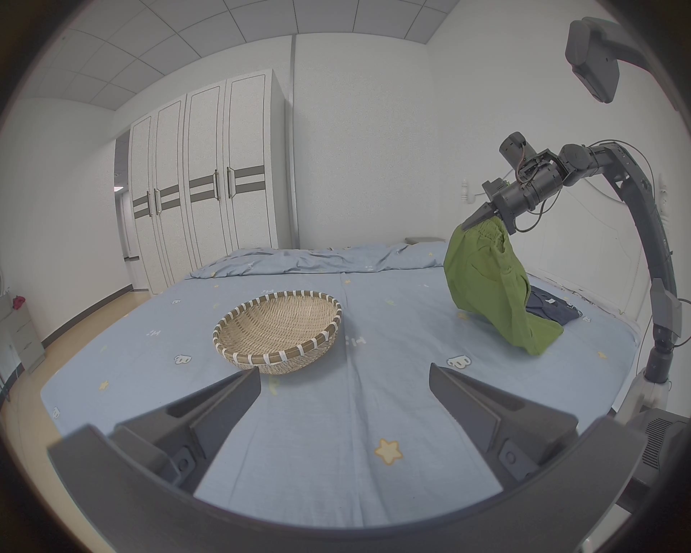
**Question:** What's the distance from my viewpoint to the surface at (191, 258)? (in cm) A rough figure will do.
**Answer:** 135 cm

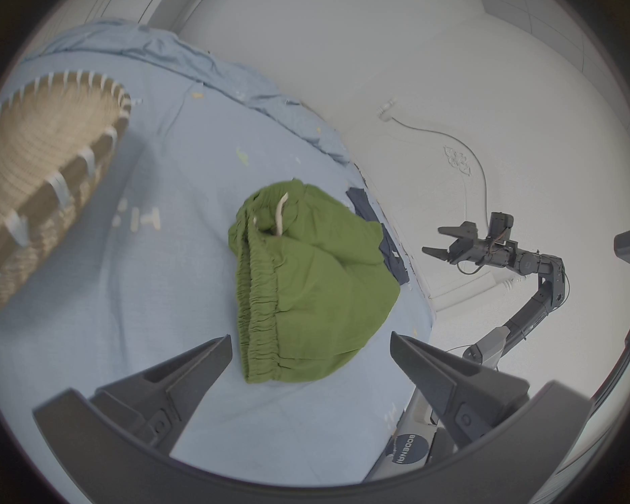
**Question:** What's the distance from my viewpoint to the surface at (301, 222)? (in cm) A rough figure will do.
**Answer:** 23 cm

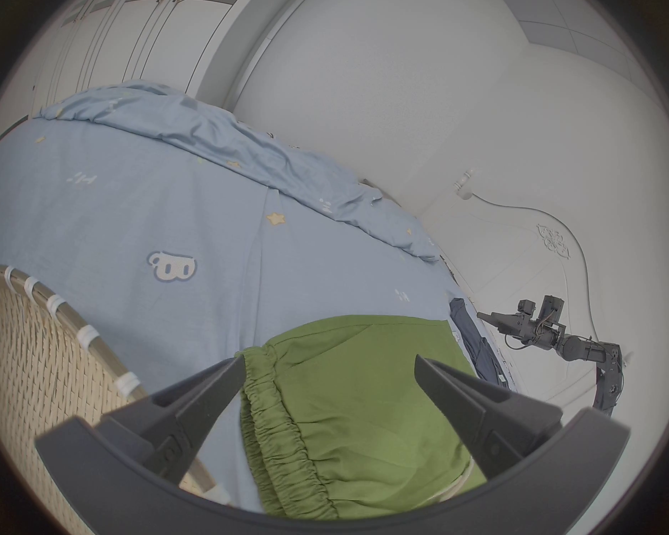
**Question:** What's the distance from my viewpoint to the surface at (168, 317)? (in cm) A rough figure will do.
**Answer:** 12 cm

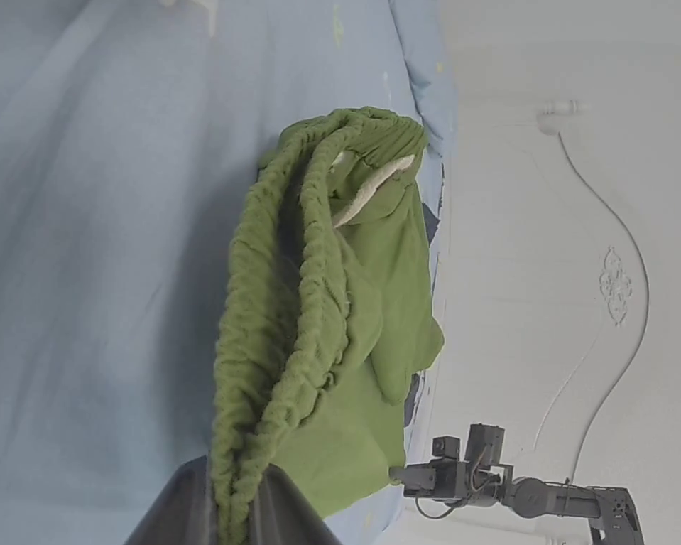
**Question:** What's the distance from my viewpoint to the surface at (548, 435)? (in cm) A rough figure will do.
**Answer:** 91 cm

